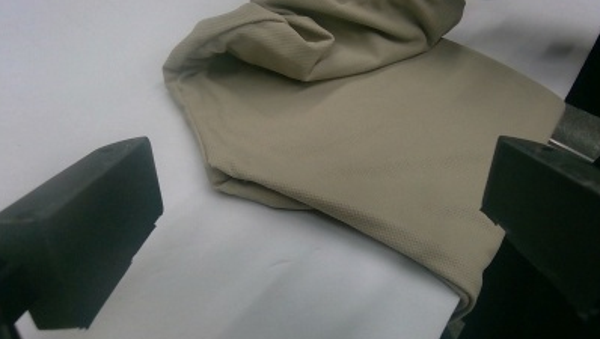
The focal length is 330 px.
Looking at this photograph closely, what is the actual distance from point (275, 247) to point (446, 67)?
176 mm

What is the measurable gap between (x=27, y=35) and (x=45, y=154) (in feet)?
0.38

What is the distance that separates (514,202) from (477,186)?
10.1 centimetres

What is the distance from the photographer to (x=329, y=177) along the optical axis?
16.3cm

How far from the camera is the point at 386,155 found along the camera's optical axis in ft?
0.57

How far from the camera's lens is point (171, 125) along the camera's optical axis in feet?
0.59

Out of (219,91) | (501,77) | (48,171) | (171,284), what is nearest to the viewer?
(171,284)

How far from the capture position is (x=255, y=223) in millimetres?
149

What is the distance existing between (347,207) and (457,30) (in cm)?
20.1

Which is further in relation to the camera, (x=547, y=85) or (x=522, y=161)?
(x=547, y=85)

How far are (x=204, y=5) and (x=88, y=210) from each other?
242 millimetres

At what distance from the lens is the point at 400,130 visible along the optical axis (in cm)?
18.5

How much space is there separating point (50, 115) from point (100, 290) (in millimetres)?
160

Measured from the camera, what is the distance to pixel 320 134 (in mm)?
180

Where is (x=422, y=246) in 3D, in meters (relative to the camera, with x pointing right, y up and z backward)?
(0.053, -0.033, -0.140)

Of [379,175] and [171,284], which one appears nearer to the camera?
[171,284]

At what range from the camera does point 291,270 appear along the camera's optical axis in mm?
137

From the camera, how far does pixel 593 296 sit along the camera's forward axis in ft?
0.18

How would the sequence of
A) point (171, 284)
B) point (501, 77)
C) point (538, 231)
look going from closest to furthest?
point (538, 231), point (171, 284), point (501, 77)

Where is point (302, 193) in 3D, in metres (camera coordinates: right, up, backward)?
(0.001, -0.011, -0.150)

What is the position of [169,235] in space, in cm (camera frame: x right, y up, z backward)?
(-5.7, -2.9, -14.3)

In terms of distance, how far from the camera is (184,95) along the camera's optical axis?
192mm

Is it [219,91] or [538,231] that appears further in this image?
[219,91]
